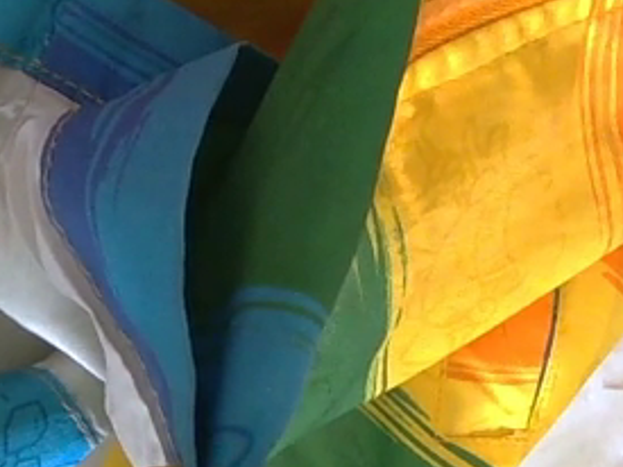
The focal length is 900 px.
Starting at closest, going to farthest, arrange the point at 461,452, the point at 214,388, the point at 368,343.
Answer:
the point at 214,388 < the point at 368,343 < the point at 461,452

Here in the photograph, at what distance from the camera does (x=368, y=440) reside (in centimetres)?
19.7

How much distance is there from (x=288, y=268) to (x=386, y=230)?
0.198ft

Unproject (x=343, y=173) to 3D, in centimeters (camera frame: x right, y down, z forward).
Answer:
(0.3, -0.7, 10.0)

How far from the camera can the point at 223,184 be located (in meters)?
0.102

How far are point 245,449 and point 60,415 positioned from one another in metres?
0.097

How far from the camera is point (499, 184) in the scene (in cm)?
16.0

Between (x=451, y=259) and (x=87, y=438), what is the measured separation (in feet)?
0.249

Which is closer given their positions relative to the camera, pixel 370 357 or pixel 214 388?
pixel 214 388

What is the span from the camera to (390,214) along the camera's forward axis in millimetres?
150

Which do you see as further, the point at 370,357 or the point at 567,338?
the point at 567,338

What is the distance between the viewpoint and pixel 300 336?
88 millimetres

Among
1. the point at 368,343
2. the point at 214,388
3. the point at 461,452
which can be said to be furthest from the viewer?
the point at 461,452

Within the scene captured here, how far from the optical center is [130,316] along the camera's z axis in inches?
3.78

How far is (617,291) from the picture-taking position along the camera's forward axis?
213mm

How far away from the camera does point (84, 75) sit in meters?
0.145

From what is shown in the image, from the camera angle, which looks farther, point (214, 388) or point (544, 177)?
point (544, 177)

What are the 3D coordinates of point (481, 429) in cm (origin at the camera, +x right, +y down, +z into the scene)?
(3.7, 4.4, 20.7)

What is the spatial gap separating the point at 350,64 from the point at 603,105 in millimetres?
77

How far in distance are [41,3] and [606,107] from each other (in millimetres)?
101

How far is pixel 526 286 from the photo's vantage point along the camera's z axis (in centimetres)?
17.5

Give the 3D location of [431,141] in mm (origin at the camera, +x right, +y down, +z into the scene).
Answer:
(19, -15, 149)

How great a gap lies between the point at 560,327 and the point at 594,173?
0.158ft
